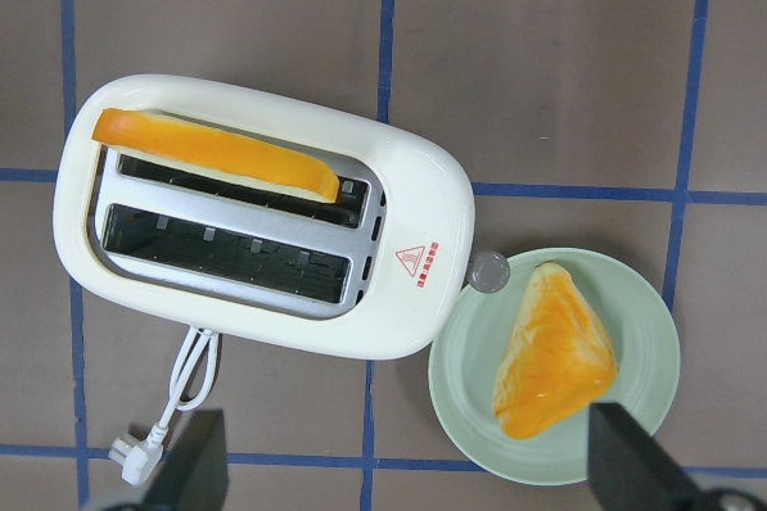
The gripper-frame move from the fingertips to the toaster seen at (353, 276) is 1 cm left, 0 cm up and 16 cm forward.
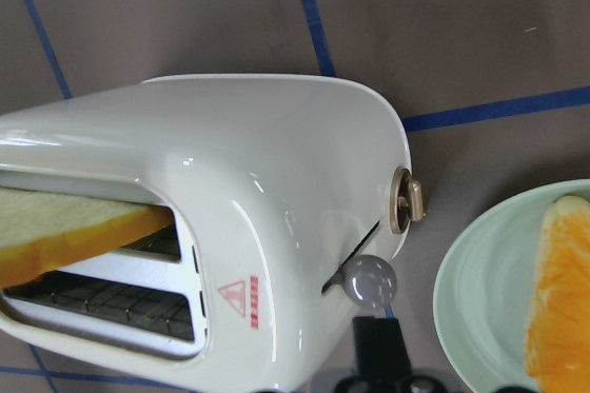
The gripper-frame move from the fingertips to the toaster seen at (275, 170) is 4 cm left, 5 cm up and 3 cm forward.
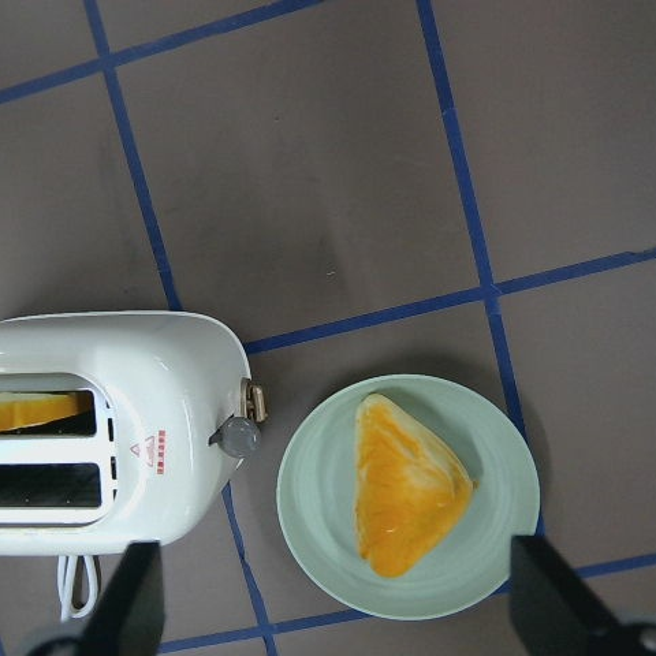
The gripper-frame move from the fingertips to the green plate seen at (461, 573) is 13 cm right, 18 cm down and 33 cm forward.
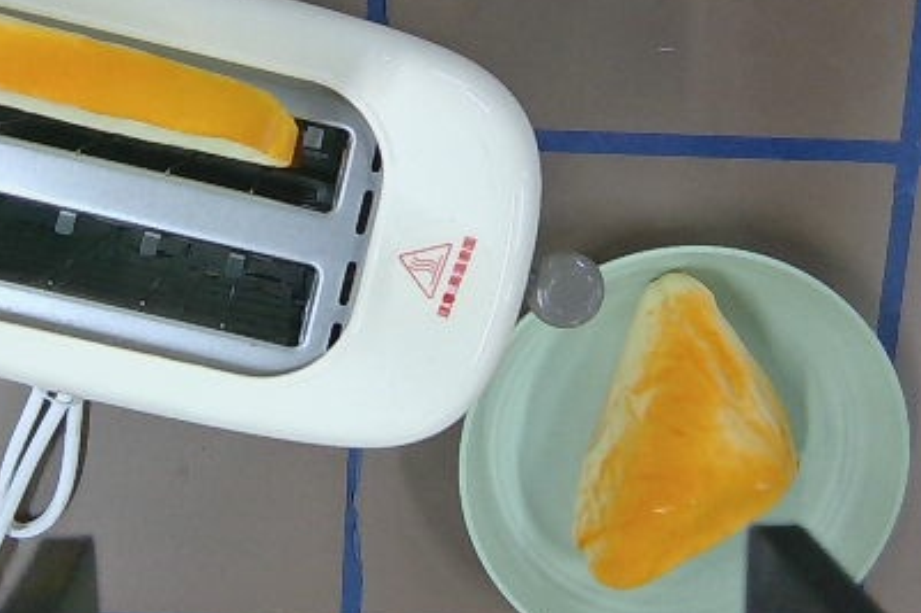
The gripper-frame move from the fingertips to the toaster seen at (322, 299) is 2 cm left, 0 cm up and 16 cm forward.
